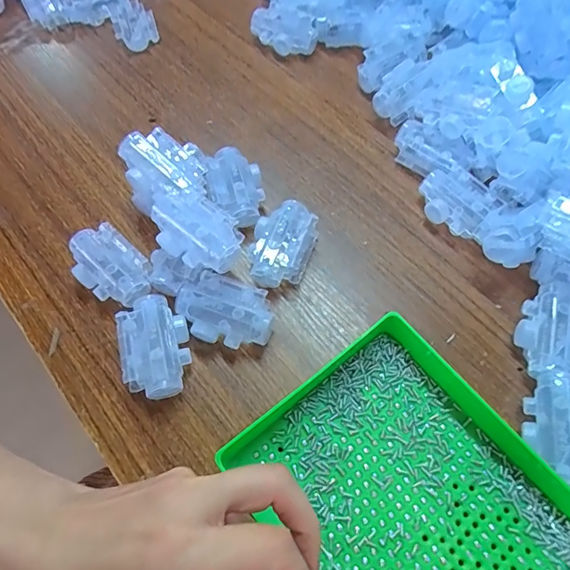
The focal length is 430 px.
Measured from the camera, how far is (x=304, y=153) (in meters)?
0.395

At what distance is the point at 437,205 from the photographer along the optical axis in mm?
351

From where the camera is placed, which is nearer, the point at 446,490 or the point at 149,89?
the point at 446,490

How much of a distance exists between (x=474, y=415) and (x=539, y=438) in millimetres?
41

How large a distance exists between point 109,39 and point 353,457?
47.0 cm

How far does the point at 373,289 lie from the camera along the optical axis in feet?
1.108

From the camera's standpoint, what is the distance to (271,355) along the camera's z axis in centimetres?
31.4

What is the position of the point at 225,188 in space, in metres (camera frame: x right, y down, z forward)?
(-0.047, -0.076, 0.342)

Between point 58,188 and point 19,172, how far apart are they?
0.132 ft

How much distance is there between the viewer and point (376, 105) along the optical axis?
0.396 m

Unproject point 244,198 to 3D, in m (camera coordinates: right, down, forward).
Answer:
(-0.033, -0.069, 0.342)

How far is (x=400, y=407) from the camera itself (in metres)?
0.286

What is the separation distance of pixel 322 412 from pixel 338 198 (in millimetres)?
184

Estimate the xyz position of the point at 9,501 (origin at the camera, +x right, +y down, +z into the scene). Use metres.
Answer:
(-0.133, 0.104, 0.208)

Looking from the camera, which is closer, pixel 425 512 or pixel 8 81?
pixel 425 512

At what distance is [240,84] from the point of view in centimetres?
42.8

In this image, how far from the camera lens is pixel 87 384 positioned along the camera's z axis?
0.989ft

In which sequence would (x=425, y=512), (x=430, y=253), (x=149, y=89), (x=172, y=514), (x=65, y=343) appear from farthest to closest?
(x=149, y=89) > (x=430, y=253) > (x=65, y=343) > (x=425, y=512) > (x=172, y=514)

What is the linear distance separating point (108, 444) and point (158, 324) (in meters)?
0.085

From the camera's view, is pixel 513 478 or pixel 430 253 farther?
pixel 430 253

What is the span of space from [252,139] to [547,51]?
0.271 m

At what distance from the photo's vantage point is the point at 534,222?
1.011 feet

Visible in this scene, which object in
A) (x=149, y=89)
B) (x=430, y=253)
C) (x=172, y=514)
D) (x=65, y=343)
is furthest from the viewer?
(x=149, y=89)
